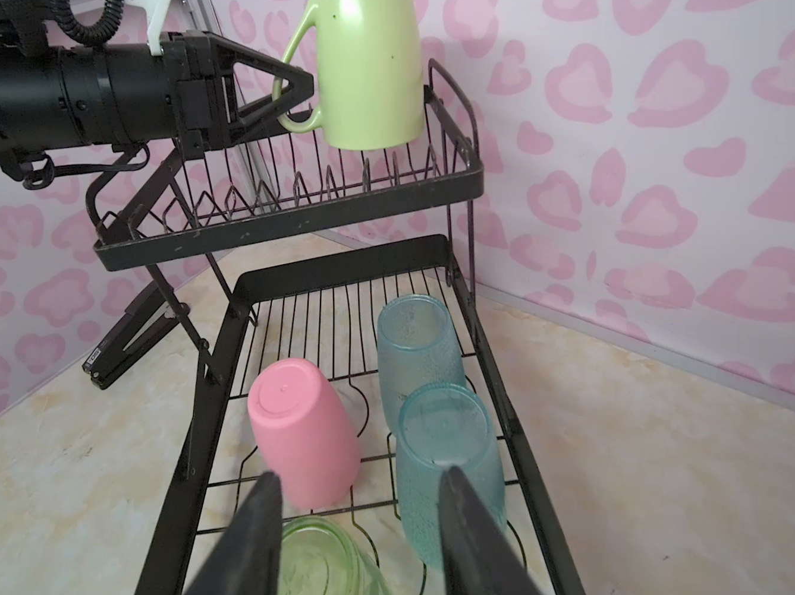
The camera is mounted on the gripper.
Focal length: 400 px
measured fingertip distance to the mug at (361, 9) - 266 mm
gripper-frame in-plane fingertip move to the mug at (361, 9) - right by 7 mm; up by 110 mm
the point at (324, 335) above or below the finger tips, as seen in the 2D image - above
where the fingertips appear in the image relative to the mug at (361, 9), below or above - below
